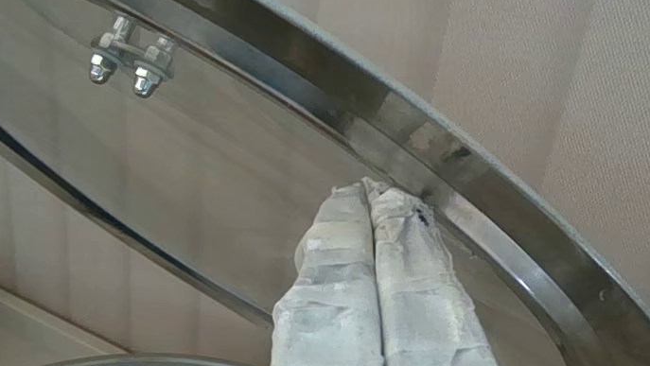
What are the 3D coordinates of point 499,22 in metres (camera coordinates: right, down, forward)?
(0.088, -0.081, 0.316)

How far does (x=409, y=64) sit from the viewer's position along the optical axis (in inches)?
13.55

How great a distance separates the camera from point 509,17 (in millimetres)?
314

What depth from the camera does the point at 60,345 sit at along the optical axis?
1.754ft

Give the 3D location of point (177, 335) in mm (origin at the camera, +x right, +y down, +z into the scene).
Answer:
(-123, 126, 495)

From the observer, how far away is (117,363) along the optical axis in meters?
0.38

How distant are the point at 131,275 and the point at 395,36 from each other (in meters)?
0.30

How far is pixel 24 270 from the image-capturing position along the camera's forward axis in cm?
57.1

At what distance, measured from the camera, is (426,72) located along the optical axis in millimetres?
341

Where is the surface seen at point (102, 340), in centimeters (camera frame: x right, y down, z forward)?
(-20.2, 14.3, 53.9)

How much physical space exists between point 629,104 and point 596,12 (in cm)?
4.6

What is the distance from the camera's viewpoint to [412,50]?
34.1 cm

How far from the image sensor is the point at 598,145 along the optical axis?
1.006ft

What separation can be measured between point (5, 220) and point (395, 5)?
42.9 centimetres

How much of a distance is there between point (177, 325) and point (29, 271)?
177 mm

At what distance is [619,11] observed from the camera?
0.950 feet

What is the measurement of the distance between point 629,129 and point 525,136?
0.05 m
